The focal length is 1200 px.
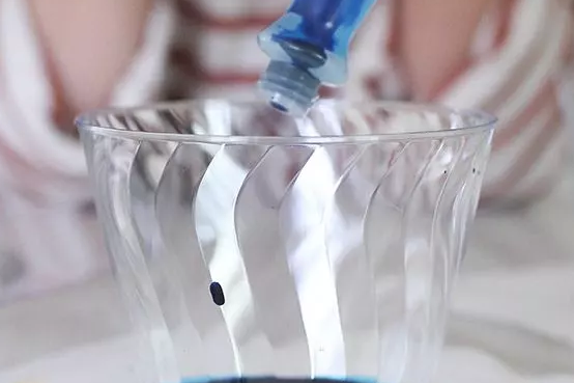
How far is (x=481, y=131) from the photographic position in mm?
236

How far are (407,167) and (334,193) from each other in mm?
15

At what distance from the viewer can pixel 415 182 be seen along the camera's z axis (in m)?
0.23

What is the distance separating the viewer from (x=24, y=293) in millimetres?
375

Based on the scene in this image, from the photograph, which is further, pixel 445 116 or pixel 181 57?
pixel 181 57

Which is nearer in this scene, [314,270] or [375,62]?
[314,270]

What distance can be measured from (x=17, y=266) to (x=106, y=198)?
186mm

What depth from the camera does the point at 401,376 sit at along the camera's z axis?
0.24 metres

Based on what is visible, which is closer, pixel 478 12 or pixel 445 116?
pixel 445 116

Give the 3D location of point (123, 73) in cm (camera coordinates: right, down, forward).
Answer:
(-8, -6, 57)

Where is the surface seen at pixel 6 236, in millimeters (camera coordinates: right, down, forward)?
(-111, 18, 470)

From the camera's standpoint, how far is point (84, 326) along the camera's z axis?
0.34 meters

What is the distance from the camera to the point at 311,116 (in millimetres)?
286

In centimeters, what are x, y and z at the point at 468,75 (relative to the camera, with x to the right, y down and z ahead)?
(8, -5, 55)

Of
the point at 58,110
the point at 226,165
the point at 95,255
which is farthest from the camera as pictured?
the point at 58,110

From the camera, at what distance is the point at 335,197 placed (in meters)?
0.23

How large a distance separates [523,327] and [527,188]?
0.24m

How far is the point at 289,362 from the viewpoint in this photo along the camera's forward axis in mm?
236

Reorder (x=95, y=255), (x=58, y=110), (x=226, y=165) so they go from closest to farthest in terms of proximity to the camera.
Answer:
(x=226, y=165) → (x=95, y=255) → (x=58, y=110)

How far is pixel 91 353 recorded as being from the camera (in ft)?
1.01

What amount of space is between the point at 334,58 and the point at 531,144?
33 centimetres

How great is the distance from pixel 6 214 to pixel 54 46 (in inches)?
3.6

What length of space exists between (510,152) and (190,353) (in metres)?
0.35
